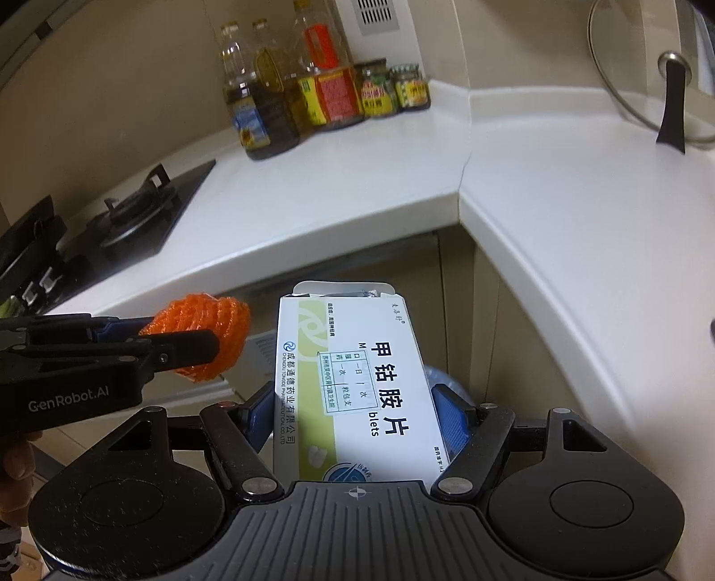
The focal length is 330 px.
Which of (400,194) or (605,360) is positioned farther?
(400,194)

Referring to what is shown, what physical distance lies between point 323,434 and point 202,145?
0.87 m

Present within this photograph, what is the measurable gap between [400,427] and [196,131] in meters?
0.90

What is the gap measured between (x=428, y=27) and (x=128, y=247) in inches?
26.14

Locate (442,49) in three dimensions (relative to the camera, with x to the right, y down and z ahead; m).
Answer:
(0.156, -0.459, 0.444)

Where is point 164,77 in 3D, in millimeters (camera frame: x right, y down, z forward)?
(-483, -589, 594)

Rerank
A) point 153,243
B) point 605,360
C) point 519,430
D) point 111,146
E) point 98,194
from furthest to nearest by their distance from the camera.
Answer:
point 98,194 > point 111,146 > point 153,243 > point 605,360 > point 519,430

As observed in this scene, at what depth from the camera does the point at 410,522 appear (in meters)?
0.05

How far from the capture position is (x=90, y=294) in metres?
0.39

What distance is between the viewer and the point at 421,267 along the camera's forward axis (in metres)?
0.40

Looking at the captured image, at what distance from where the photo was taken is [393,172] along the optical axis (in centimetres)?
37.8

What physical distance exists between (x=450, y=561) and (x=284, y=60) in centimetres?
70.0

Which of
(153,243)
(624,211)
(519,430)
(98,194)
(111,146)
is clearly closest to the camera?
(519,430)

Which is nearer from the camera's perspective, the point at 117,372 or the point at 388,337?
the point at 117,372

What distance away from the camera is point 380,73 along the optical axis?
52.1cm

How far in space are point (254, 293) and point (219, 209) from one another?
6.21 inches

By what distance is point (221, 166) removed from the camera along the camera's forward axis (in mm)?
644

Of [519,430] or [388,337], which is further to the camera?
[388,337]

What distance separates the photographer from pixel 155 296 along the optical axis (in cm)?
34.4

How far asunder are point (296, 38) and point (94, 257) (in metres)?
0.57

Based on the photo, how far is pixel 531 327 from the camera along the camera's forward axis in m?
0.28

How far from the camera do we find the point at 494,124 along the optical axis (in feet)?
1.46

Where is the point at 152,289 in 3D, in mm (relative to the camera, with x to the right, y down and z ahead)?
(-235, -23, 337)
